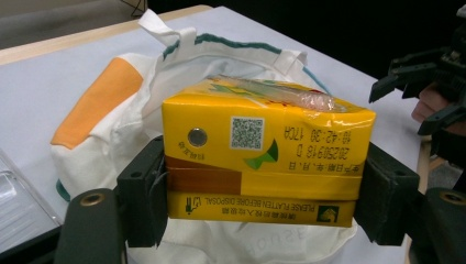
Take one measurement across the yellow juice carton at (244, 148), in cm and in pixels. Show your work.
Physical span ≈ 6.3 cm
Endpoints: (165, 145), (365, 155)
Apparent span = √((365 - 165)² + (155 - 145)²) = 200 px
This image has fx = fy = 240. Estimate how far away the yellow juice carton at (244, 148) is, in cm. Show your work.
Depth = focal length × physical span / apparent span = 240 × 6.3 / 200 = 7.6 cm
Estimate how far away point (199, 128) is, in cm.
7.4
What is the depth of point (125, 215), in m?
0.069
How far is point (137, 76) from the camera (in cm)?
25.8
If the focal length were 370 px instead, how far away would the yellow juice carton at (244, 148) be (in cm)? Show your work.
Depth = focal length × physical span / apparent span = 370 × 6.3 / 200 = 11.7 cm
